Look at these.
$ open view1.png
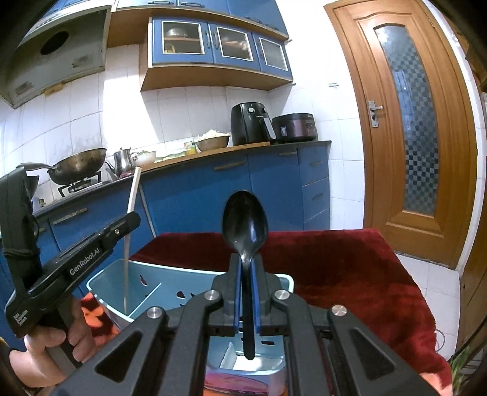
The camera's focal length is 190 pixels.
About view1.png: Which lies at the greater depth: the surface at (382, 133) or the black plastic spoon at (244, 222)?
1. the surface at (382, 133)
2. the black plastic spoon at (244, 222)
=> 1.
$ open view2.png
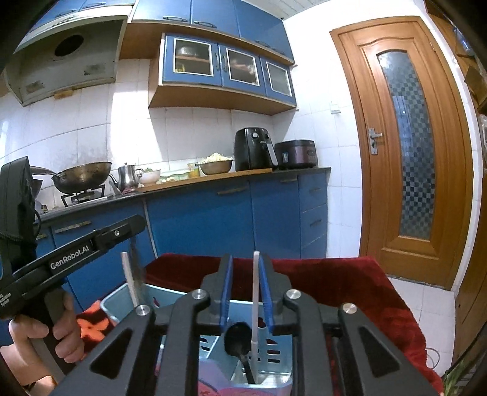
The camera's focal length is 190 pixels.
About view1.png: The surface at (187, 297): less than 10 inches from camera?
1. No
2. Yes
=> 2.
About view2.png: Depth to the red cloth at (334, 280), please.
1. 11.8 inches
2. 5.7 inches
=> 1.
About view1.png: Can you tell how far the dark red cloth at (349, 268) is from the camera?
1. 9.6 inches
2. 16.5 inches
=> 1.
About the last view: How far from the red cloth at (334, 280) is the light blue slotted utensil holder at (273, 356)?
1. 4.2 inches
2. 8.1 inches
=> 2.
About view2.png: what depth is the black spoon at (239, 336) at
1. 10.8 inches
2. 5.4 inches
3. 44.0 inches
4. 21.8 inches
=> 2.
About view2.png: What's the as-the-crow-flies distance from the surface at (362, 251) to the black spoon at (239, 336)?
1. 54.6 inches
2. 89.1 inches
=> 1.
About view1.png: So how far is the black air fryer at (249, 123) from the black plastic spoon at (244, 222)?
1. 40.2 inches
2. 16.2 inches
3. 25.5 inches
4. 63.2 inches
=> 1.
